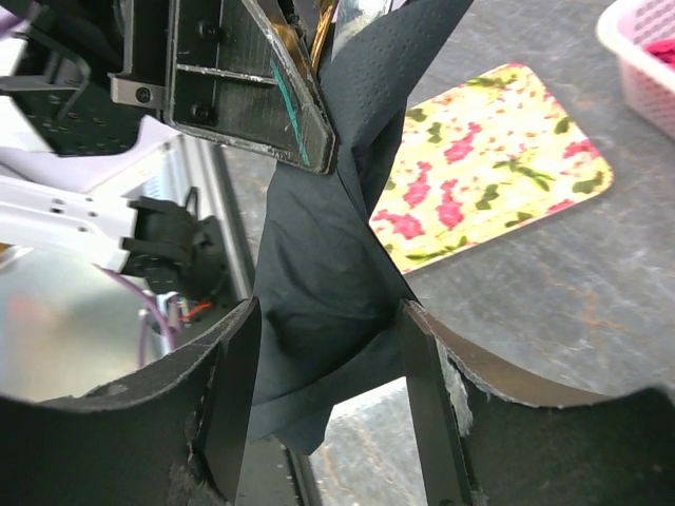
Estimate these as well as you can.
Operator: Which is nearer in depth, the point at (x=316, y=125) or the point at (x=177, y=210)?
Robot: Pretty sure it's the point at (x=316, y=125).
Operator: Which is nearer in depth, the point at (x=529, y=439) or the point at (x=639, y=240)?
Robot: Pretty sure it's the point at (x=529, y=439).
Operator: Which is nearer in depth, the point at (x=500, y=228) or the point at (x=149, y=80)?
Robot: Pretty sure it's the point at (x=149, y=80).
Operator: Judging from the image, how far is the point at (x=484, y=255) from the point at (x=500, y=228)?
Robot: approx 0.034 m
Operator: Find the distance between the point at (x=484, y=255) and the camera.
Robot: 0.433 m.
